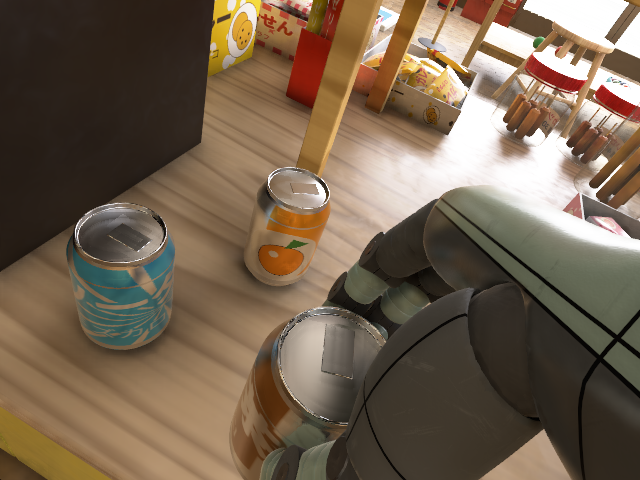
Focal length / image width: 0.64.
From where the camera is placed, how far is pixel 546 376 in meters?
0.07

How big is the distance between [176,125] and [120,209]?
0.21 metres

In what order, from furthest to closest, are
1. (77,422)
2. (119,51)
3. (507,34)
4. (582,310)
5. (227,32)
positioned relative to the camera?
(507,34), (227,32), (119,51), (77,422), (582,310)

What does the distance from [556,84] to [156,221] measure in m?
0.74

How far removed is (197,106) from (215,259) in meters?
0.19

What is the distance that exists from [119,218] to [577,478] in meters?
0.28

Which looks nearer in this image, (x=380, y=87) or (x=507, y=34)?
(x=380, y=87)

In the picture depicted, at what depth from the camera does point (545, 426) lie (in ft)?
0.25

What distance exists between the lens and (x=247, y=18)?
2.236 feet

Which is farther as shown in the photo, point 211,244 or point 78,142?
point 211,244

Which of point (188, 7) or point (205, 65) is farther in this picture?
point (205, 65)

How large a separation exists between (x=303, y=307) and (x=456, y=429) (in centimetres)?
31.5

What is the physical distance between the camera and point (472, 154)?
0.73 meters

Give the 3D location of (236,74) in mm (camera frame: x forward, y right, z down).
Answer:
(693, -139, -275)

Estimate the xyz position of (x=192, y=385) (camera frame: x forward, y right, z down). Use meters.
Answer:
(0.318, -0.097, 0.111)

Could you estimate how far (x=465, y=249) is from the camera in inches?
4.45

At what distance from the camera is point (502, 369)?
82mm

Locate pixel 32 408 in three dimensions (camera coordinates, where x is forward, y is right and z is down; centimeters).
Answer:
(27.8, -19.2, 11.3)

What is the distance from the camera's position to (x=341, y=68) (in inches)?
16.54

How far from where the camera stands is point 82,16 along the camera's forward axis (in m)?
0.29

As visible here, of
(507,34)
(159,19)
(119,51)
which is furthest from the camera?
(507,34)

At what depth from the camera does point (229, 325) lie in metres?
0.36

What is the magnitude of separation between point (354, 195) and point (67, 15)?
1.165 feet
